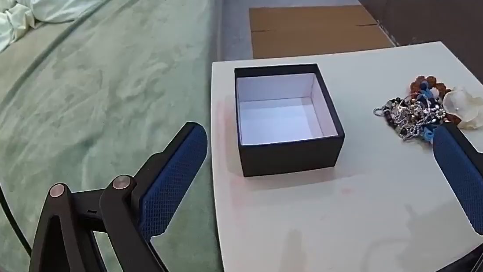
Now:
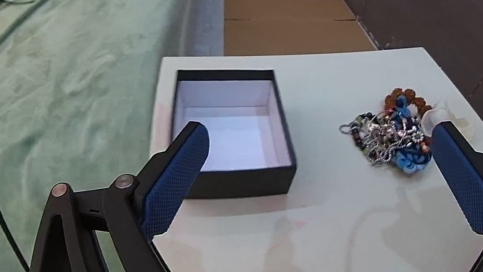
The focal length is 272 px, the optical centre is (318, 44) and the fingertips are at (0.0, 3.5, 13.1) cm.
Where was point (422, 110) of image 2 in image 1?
[443, 93]
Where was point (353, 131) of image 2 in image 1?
[385, 113]
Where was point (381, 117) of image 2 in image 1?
[408, 100]
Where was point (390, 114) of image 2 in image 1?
[415, 96]
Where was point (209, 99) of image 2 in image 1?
[262, 93]
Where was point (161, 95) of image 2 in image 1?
[216, 93]
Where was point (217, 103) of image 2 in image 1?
[268, 96]
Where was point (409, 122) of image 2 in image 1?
[432, 102]
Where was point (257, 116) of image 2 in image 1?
[304, 105]
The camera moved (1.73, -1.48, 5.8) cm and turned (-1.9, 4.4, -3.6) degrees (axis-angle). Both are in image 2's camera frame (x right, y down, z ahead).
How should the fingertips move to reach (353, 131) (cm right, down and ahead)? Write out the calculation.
Same point in image 1: (385, 113)
Lens distortion: small
Without the rotation = (385, 113) rotated by (1.9, -4.4, 3.6) degrees = (359, 106)
Parallax in y = 106 - 131 = -25 px
Pixels from centre = 106 - 44 = 62 px
Depth = (focal length * move down - pixels from centre * move ahead) / parallax = (272 * (-1.48) - 62 * 5.8) / (-25) = (-402.56 - 359.6) / (-25) = -762.16 / (-25) = 30.5 cm
Right of the camera: about 4.1 cm
Down from the camera: about 10.1 cm
From the fingertips = (right, down, depth) - fingertips = (4.1, 10.1, 30.5) - (0.0, 3.5, 13.1) = (4.1, 6.6, 17.4) cm
Between the fingers? no
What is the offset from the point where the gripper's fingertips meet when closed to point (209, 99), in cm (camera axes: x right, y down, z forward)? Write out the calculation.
Same point in image 1: (262, 93)
Lens distortion: too large to triangulate
Estimated depth: about 28.0 cm
Right of the camera: about -12.0 cm
Down from the camera: about 6.0 cm
From the fingertips = (right, down, depth) - fingertips = (-12.0, 6.0, 28.0) - (0.0, 3.5, 13.1) = (-12.0, 2.5, 14.9) cm
Between the fingers? no
